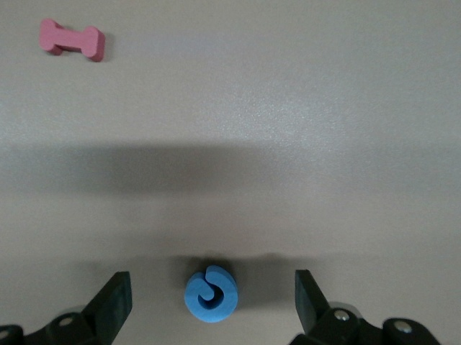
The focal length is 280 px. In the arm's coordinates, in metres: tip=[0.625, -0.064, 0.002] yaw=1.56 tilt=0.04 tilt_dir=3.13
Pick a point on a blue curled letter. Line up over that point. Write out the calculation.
Blue curled letter: pixel (209, 293)
Going straight down, the gripper lands at: (213, 273)
Error right in the image ≈ -0.003 m
Error up in the image ≈ -0.013 m
Image right, in the arm's axes = (cos(yaw), sin(yaw)) = (cos(1.56), sin(1.56)) = (0.011, 1.000)
Image up, in the arm's axes = (-sin(yaw), cos(yaw)) = (-1.000, 0.011)
Move = error right * image right + error up * image up = -0.003 * (0.011, 1.000) + (-0.013) * (-1.000, 0.011) = (0.013, -0.003) m
New position = tip + move = (0.625, -0.064) + (0.013, -0.003) = (0.638, -0.067) m
Distance to move = sqrt(0.013^2 + (-0.003)^2) = 0.013 m
Lined up before the move (within 0.02 m)? 0.013 < 0.02, so yes
